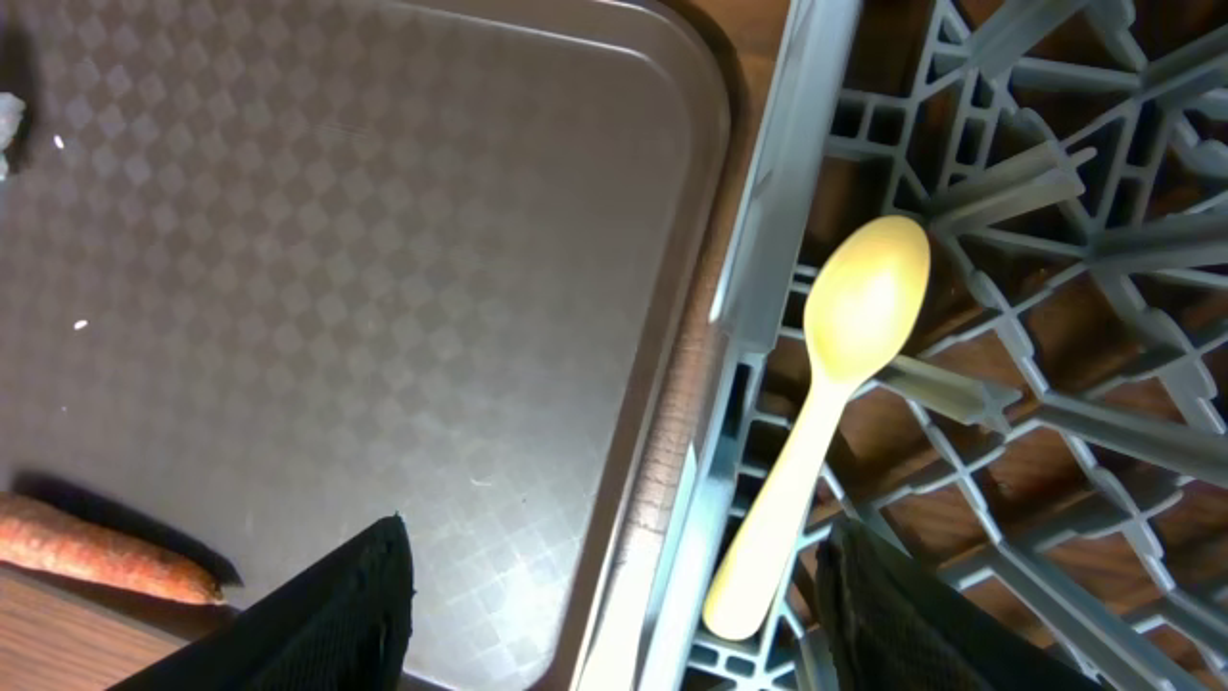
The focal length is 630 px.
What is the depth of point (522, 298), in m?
0.247
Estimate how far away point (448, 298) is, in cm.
25.2
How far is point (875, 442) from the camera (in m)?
0.227
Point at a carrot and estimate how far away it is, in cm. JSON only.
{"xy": [52, 544], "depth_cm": 26.8}
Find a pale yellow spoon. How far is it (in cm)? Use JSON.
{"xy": [868, 294], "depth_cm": 18.6}
